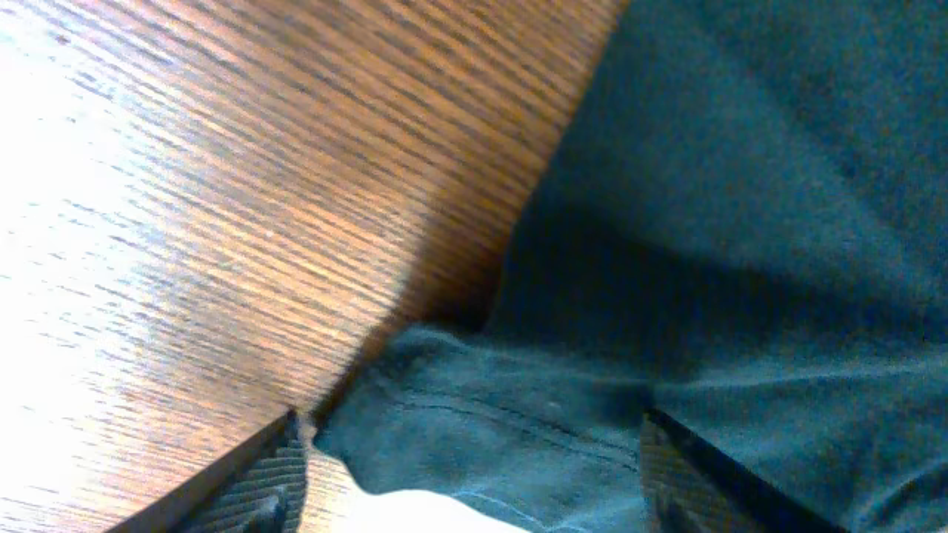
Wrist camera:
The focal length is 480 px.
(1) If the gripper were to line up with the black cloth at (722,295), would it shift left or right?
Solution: Right, I think.
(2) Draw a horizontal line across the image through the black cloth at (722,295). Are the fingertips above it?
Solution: No.
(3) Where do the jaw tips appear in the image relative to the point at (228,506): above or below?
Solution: In the image, the jaw tips are above the point at (228,506).
